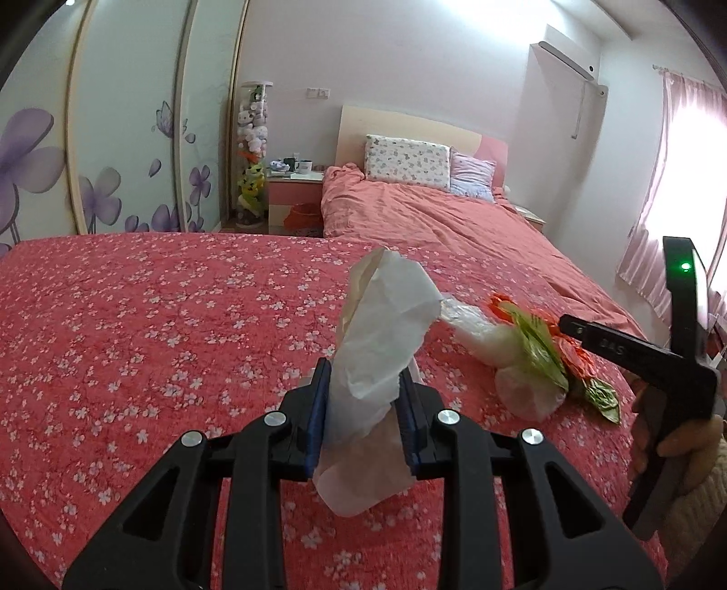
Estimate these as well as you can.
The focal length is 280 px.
camera range to pixel x=535, y=220 = 220cm
camera distance difference the nightstand @ x=296, y=190 vs the white tissue @ x=386, y=326 = 178cm
depth to the flowered cover @ x=159, y=317 = 22cm
